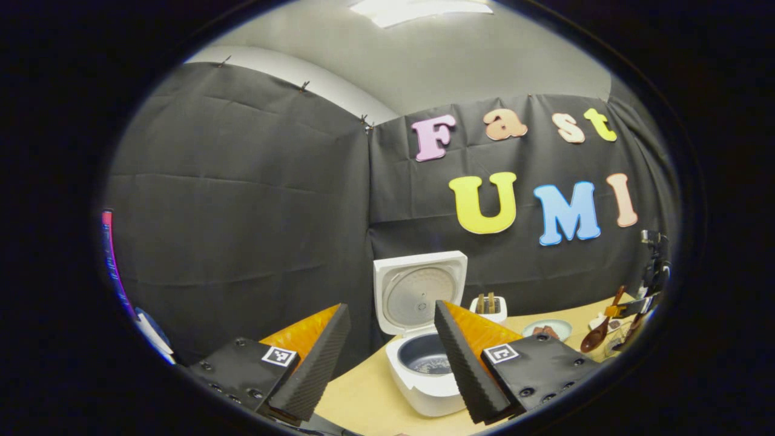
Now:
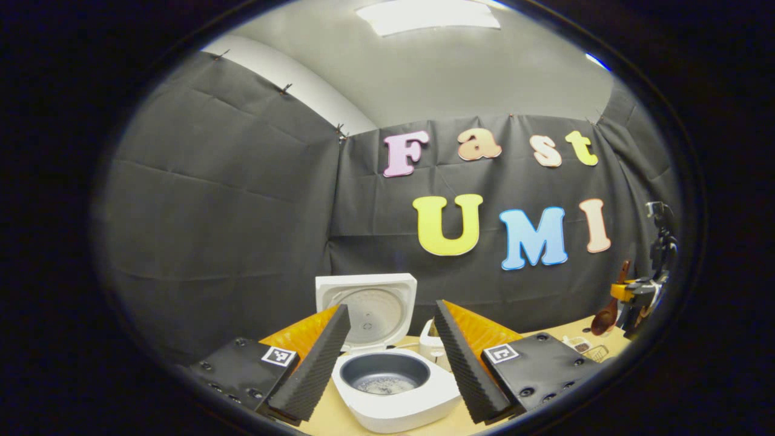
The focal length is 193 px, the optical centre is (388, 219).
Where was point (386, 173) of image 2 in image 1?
[418, 157]
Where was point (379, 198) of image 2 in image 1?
[415, 182]
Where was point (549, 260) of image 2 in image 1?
[584, 235]
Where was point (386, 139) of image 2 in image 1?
[413, 125]
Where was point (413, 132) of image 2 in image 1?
[439, 117]
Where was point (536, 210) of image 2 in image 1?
[568, 185]
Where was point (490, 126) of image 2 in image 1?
[512, 106]
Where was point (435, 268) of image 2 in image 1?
[476, 247]
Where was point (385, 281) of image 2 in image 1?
[439, 259]
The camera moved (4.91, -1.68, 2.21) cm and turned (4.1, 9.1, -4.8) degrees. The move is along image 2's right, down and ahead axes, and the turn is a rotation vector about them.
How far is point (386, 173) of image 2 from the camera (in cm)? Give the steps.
In image 1: (418, 157)
Lens distortion: too large to triangulate
Estimated depth ≈ 114.8 cm
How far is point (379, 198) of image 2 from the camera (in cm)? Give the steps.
In image 1: (415, 182)
Lens distortion: small
Without the rotation = (415, 182) rotated by (-4.1, -9.1, 4.8) degrees = (386, 198)
Shift in x = 386 - 379 = 7 px, too small to triangulate
Estimated depth ≈ 111.0 cm
